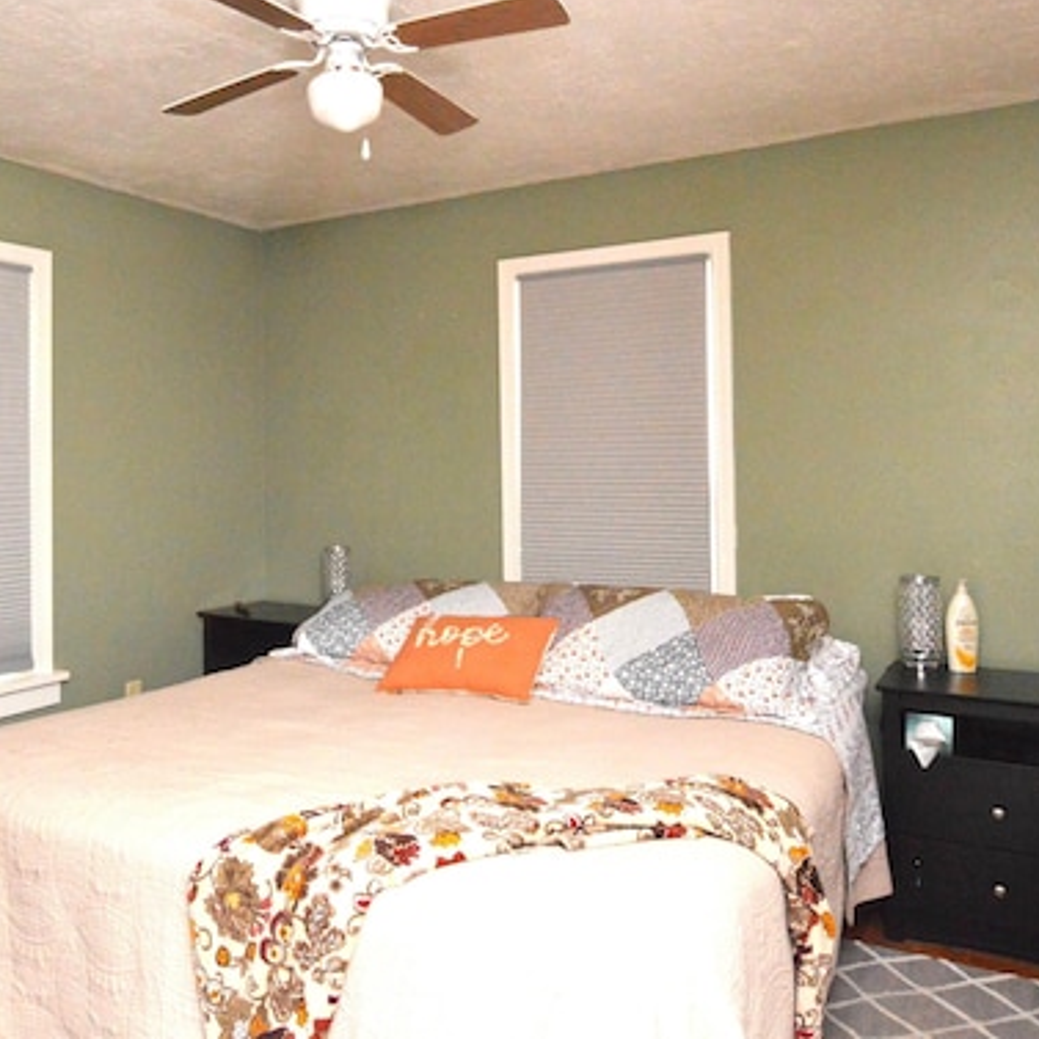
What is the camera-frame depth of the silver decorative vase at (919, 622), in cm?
343.0
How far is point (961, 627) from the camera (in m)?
3.330
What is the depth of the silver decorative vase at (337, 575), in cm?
459.8
